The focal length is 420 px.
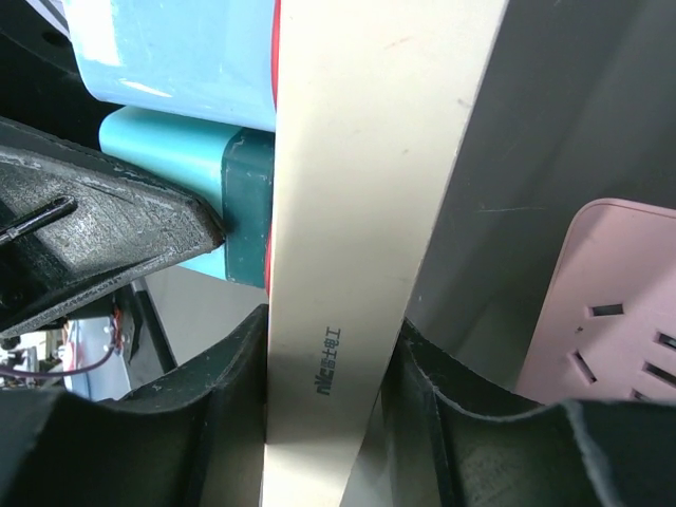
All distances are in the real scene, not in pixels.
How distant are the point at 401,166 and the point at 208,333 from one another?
0.30m

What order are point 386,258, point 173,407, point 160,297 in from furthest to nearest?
point 160,297 > point 386,258 > point 173,407

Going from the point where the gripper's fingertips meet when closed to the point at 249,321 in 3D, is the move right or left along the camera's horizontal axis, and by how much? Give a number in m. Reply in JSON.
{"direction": "left", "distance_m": 0.022}

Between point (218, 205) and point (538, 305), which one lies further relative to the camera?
point (538, 305)

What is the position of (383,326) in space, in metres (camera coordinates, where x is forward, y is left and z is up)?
(0.093, -0.010, -0.016)

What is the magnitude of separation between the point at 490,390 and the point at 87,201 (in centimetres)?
9.8

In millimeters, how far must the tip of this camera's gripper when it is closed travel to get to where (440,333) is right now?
44

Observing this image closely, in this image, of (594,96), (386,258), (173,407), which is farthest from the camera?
(594,96)

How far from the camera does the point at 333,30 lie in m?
0.06

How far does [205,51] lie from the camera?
80 mm

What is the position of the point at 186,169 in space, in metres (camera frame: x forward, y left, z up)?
(0.097, 0.035, 0.020)

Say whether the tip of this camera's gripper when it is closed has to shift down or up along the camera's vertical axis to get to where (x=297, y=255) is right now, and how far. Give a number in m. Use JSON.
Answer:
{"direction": "up", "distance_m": 0.021}

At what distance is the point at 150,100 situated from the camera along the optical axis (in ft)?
0.29

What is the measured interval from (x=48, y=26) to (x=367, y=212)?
0.13 meters

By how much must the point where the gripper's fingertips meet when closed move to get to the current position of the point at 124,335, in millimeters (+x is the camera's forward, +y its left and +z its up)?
(357, 259, -76)

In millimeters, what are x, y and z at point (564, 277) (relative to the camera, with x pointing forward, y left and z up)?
(96, -53, -5)

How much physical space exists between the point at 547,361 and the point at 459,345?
0.05m

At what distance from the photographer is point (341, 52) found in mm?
62

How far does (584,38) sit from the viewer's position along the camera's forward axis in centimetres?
11.4

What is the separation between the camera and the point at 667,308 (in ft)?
0.25

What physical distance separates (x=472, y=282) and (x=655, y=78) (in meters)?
0.08

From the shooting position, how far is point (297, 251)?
0.08m

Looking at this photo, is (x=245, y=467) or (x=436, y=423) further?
(x=245, y=467)

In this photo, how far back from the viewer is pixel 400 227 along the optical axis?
0.253 ft

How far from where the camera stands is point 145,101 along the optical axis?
8.9 centimetres

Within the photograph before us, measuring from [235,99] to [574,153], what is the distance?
95 millimetres
